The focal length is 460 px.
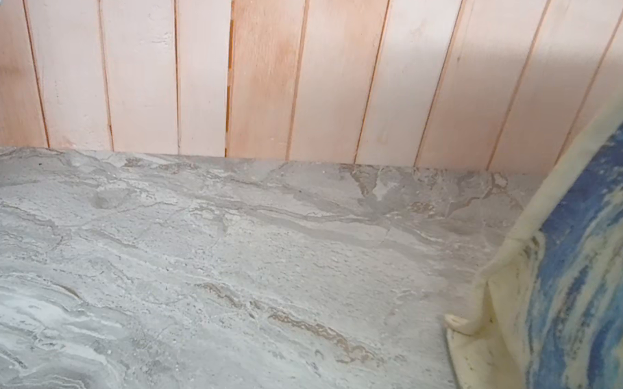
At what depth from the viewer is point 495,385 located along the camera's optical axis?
0.27 meters

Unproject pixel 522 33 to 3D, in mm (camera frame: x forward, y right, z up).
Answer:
(470, 181, 131)

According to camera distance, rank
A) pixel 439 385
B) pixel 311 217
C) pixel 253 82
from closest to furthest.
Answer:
pixel 439 385, pixel 311 217, pixel 253 82

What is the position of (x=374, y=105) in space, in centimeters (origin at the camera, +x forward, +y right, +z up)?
(47.8, 5.6, 7.9)

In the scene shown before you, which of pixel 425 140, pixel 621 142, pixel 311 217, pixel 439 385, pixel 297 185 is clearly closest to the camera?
pixel 621 142

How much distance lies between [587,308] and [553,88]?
333 mm

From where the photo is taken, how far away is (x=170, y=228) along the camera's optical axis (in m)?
0.34

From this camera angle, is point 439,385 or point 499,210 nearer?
point 439,385

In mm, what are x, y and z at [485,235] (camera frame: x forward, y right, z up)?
(390, 131, -33)

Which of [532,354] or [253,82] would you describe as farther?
[253,82]

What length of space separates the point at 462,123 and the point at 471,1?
104 mm

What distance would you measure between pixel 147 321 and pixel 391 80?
1.044 feet

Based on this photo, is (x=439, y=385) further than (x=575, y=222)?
Yes

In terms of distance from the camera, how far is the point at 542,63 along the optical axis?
0.48 m

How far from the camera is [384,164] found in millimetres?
508

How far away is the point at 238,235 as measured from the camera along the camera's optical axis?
0.35 m

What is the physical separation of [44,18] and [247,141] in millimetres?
214

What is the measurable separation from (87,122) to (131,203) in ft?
0.43

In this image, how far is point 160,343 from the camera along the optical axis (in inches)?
9.85

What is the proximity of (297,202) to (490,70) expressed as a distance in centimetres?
22.3

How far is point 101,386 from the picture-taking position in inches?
8.65

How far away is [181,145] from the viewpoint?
46.5 centimetres

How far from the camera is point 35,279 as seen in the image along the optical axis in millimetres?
273
